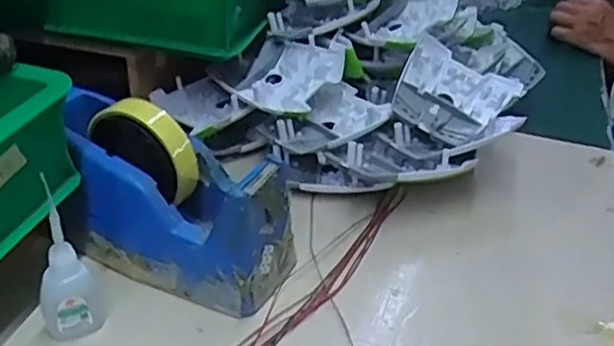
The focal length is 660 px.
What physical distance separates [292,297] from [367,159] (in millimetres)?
150

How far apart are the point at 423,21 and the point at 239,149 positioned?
0.676 feet

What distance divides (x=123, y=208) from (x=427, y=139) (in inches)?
9.59

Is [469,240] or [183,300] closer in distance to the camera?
[183,300]

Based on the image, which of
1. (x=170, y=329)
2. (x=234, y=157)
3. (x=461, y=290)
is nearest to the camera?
(x=170, y=329)

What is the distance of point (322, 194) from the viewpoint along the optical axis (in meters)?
0.541

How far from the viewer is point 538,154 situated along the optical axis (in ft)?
2.023

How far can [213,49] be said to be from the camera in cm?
54.3

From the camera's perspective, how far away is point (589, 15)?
79.2cm

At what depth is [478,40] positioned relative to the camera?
0.702 metres

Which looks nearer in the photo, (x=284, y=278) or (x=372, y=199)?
(x=284, y=278)

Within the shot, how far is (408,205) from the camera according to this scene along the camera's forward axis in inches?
21.45

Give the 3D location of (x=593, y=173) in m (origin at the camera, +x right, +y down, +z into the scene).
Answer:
(0.257, 0.000, 0.589)

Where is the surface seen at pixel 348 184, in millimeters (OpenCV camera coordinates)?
(34, 9, 540)

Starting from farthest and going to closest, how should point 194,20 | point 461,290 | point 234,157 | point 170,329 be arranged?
point 234,157, point 194,20, point 461,290, point 170,329

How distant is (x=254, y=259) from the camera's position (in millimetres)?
427

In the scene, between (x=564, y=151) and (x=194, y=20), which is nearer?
(x=194, y=20)

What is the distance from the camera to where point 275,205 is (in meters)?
0.433

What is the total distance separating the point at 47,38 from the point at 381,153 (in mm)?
309

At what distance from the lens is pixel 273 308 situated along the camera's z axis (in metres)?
0.445

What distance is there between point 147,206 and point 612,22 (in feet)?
1.993

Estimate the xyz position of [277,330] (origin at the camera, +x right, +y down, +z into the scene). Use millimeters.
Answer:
(-19, 103, 428)

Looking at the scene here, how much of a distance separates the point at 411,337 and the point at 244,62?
294 mm
